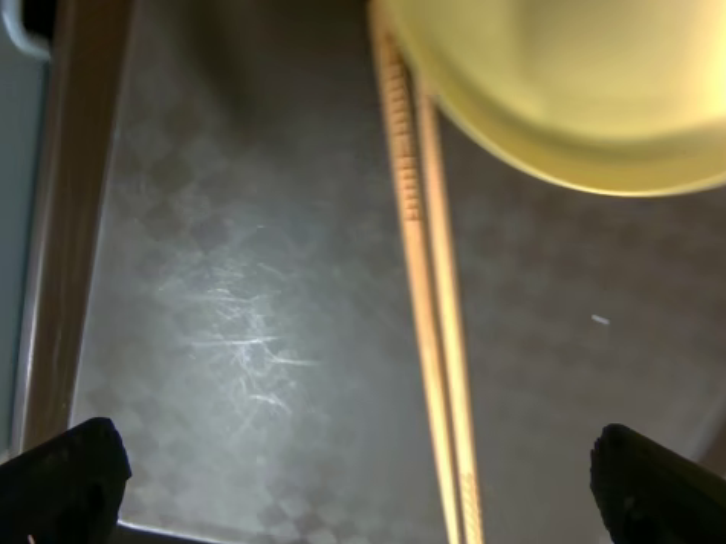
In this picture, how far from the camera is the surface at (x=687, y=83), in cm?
Roughly 17.2 cm.

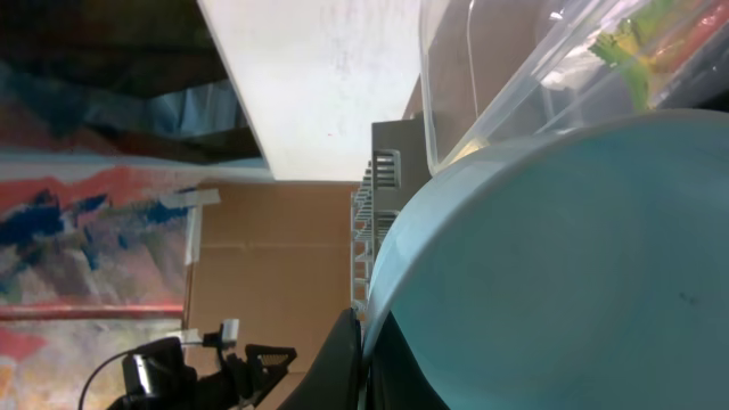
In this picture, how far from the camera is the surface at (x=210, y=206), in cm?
Roughly 125.0 cm.

